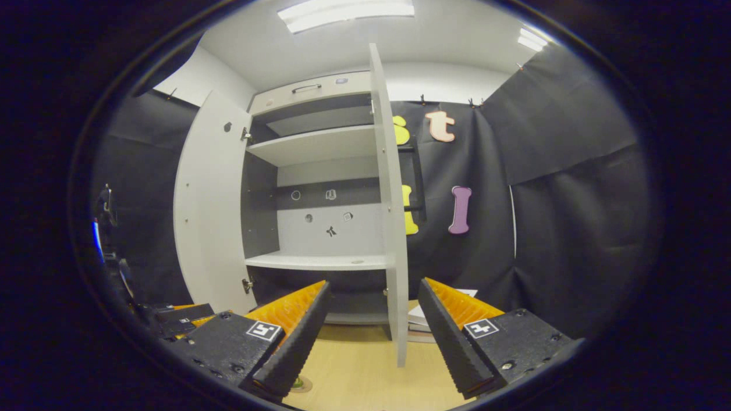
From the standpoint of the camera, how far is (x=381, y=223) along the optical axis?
30.12 inches

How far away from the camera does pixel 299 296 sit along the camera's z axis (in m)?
0.115

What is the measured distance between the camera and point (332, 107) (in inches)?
23.51

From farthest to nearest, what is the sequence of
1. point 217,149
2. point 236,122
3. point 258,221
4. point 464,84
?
point 464,84, point 258,221, point 236,122, point 217,149

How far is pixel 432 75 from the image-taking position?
3.756ft

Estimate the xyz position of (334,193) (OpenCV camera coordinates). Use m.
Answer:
(-0.134, -0.057, 0.793)

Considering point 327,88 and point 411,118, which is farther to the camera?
point 411,118

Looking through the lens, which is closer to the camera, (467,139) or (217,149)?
(217,149)

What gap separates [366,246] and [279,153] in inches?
22.20

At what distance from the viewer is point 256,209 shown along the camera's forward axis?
0.652 m

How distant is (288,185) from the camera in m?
0.814

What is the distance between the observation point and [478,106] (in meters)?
0.952

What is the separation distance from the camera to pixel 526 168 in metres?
0.685

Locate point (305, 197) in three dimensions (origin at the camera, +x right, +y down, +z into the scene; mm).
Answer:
(-272, -42, 809)

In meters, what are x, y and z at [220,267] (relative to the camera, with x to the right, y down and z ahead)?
(-0.444, 0.210, 0.411)

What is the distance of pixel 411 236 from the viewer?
3.064 feet

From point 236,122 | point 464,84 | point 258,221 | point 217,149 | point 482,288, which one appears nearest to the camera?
point 217,149

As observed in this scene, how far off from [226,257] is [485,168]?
1.291m

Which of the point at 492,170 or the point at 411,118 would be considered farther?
the point at 411,118

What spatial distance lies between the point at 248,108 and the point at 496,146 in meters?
1.308

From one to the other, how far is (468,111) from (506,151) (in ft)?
1.308

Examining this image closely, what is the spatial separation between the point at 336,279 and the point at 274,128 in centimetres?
85.6

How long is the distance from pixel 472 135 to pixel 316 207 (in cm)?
100.2
